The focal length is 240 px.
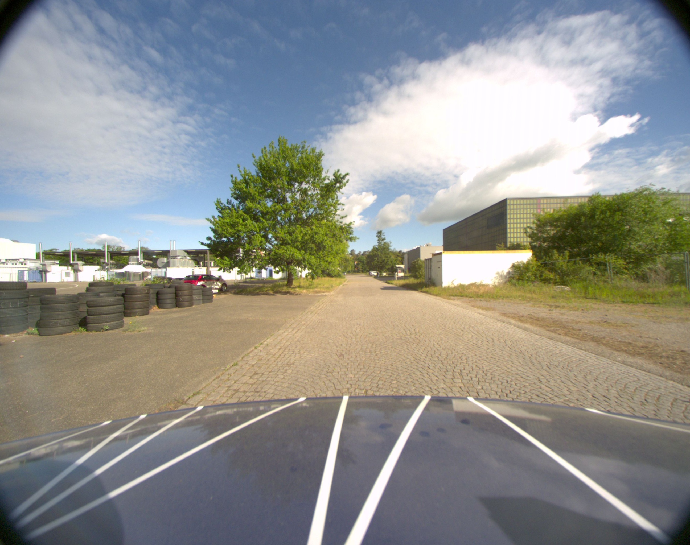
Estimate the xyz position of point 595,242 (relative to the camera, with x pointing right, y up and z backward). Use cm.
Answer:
(1665, 221, -1620)

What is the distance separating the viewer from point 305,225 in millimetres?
20693

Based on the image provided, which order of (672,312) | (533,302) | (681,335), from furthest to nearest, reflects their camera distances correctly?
(533,302)
(672,312)
(681,335)

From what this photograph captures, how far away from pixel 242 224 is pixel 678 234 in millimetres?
26132

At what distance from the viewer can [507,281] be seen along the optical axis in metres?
16.7

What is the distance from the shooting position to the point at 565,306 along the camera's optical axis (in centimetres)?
970

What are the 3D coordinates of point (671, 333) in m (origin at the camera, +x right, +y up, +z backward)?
(7.73, -1.37, -5.77)

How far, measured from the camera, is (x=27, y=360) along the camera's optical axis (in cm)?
453

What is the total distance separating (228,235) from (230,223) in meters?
0.71

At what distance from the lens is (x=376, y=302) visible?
40.9ft

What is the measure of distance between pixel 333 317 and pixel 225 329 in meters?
3.55

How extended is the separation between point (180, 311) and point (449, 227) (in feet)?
163

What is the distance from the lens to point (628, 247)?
51.0 ft

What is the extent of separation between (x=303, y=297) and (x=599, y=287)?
1673 cm

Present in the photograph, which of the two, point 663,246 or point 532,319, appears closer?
point 532,319

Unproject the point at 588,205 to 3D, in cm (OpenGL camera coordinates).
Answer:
(1725, 498, -1726)

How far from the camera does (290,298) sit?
1510 cm

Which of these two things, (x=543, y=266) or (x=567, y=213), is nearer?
(x=543, y=266)

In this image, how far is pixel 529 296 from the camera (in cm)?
1241

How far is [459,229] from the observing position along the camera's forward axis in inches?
1781

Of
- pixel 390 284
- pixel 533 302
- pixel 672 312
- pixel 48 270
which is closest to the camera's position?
pixel 672 312

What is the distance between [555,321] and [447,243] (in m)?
46.8

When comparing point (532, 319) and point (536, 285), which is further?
point (536, 285)
